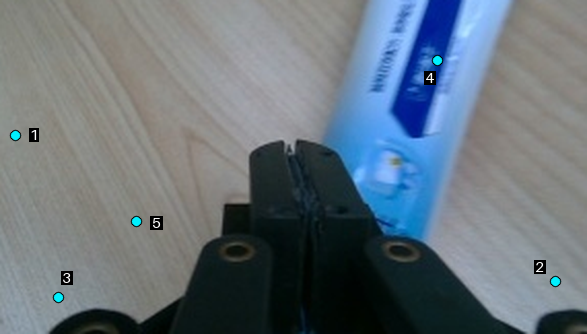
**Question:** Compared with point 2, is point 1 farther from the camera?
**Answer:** yes

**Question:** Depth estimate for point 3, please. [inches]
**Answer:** about 5.6 inches

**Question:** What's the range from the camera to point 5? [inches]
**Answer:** about 6.0 inches

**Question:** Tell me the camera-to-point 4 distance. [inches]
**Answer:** about 5.3 inches

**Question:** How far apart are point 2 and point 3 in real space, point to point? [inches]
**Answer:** about 6.1 inches

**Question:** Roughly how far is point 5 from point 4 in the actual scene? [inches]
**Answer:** about 4.3 inches

